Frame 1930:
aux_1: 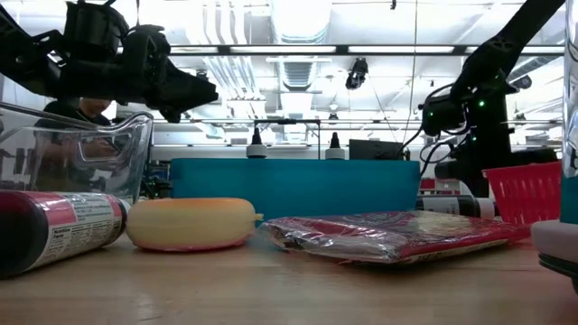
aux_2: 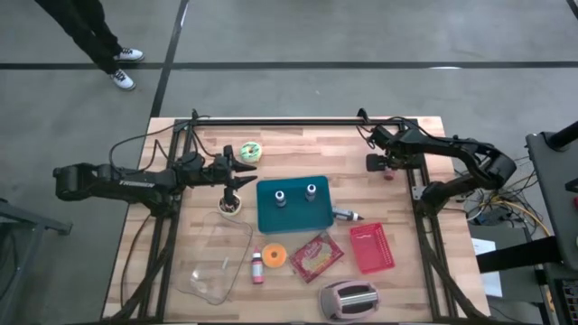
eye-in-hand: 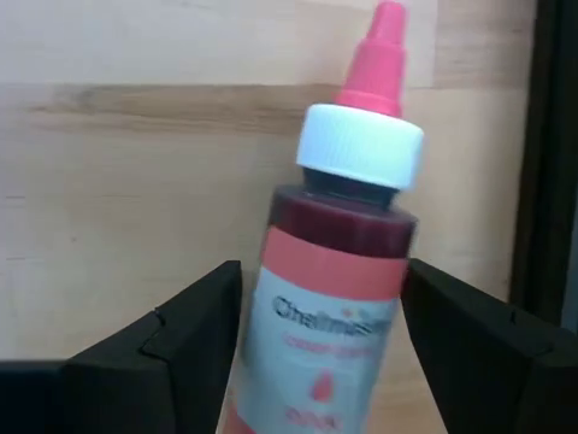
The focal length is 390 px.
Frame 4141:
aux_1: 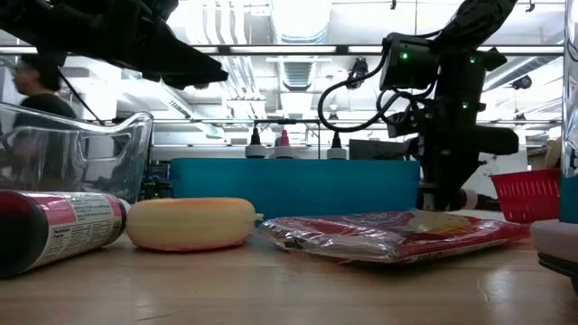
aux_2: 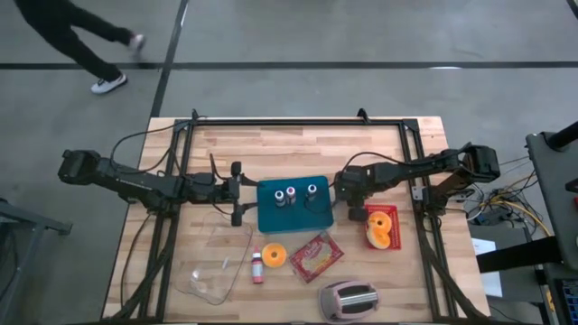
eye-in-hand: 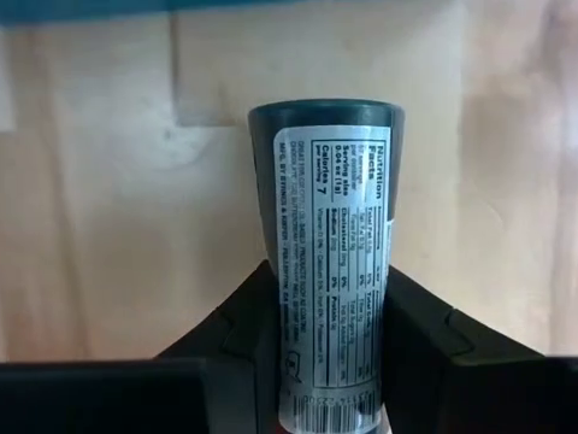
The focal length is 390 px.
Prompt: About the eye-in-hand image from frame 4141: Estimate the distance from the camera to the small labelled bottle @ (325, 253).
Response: About 7.6 cm from the camera.

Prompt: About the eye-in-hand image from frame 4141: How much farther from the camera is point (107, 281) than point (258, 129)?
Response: About 4.0 cm further away.

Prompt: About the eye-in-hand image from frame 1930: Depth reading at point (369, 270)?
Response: 8.7 cm or so.

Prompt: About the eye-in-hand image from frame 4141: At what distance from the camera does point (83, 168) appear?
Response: Estimated at 11.4 cm.

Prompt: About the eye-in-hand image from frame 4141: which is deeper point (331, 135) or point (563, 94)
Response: Point (563, 94) sits farther back.

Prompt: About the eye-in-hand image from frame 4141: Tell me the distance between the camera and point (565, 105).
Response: It's roughly 12.5 cm from the lens.

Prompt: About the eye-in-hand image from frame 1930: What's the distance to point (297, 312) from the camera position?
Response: Depth: 8.8 cm.

